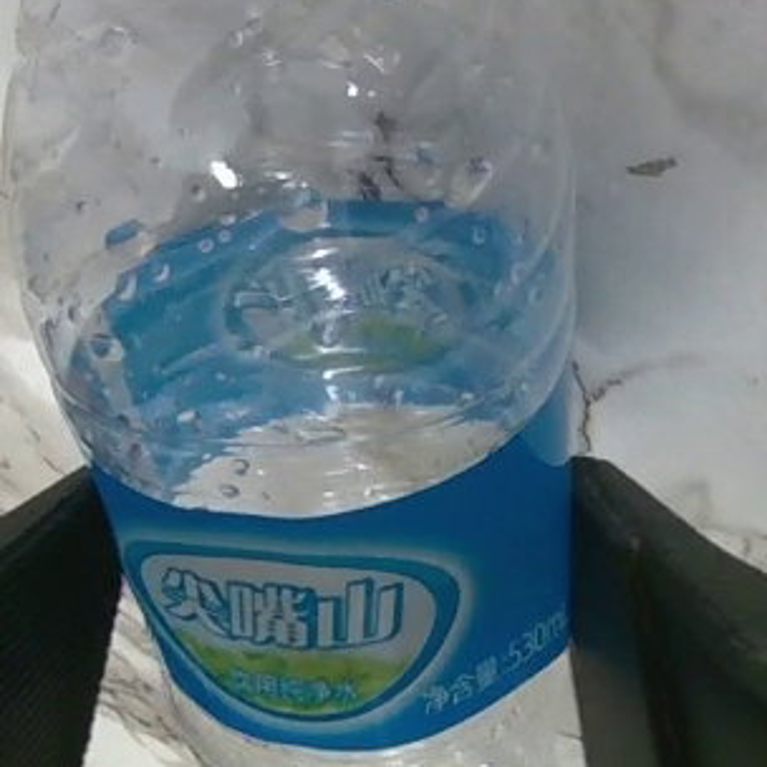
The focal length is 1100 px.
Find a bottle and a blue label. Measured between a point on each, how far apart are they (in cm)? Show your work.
Bottle: at (306, 41), depth ≈ 12.7 cm
Blue label: at (357, 621), depth ≈ 11.6 cm
Offset in the image plane ≈ 6.5 cm
Depth offset = 12.7 − 11.6 = 1.1 cm
Total distance = √(offset in the image plane² + depth offset²) = √(6.5² + 1.1²) = 6.6 cm
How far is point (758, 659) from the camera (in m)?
0.079
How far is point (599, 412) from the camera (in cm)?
17.1
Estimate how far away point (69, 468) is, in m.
0.212
